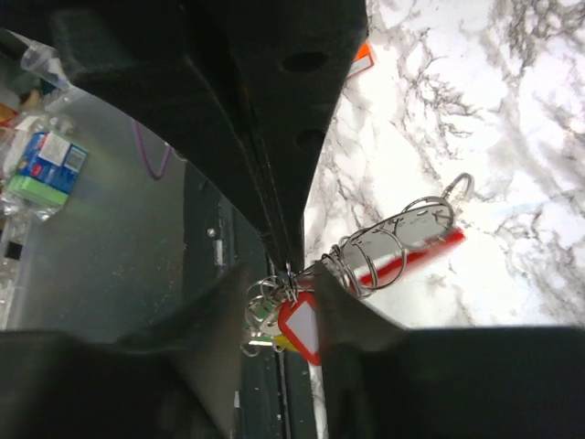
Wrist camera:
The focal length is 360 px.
What's the fingertip-to-target distance if the target is the keys at (269, 320)?
3 cm.
